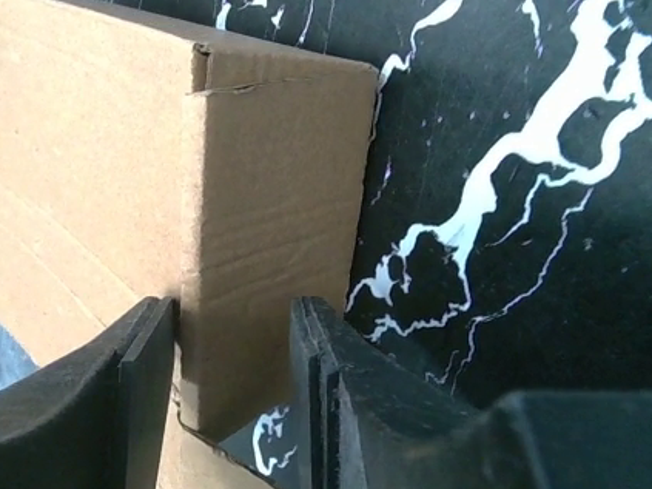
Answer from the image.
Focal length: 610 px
Prompt: How far does point (617,218) lie from the point of view of this shot?
Response: I'd estimate 0.113 m.

Prompt: How far does point (339,178) lie from the point of view of this shot?
Response: I'd estimate 0.152 m.

Prompt: How far does point (549,283) lie from the point of view of this shot?
Response: I'd estimate 0.125 m.

Prompt: How far does point (79,315) lie from the point of view of this shot?
Response: I'd estimate 0.188 m.

Prompt: How far does point (378,244) lie from the point of view of this shot?
Response: I'd estimate 0.161 m.

Prompt: How far does point (215,13) lie from the point of view of this shot?
Response: I'd estimate 0.202 m.

Prompt: camera to point (276,386) distance pls
Response: Roughly 0.163 m from the viewpoint.

